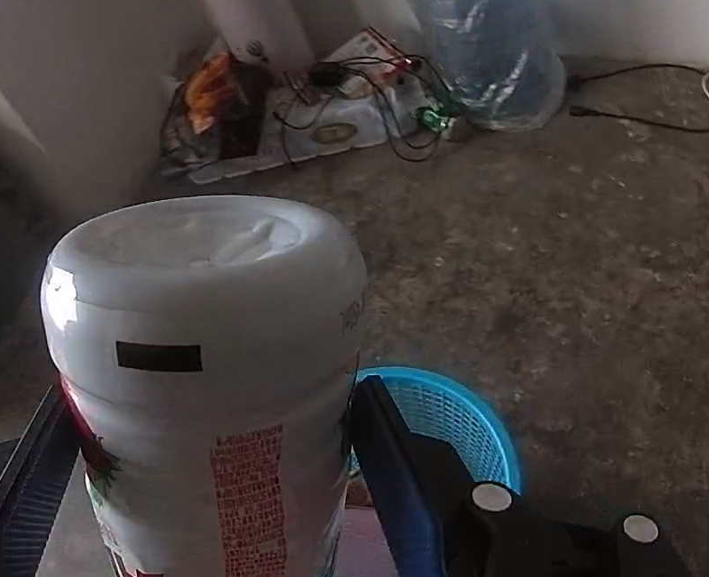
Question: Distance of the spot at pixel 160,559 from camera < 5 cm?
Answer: Nope.

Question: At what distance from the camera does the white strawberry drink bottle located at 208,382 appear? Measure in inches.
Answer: 3.3 in.

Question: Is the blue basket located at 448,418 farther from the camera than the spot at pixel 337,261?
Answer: Yep.

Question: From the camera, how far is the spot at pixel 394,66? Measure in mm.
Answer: 1046 mm.

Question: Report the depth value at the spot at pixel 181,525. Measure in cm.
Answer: 9.4 cm.

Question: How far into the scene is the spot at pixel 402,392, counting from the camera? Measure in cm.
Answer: 52.5 cm.

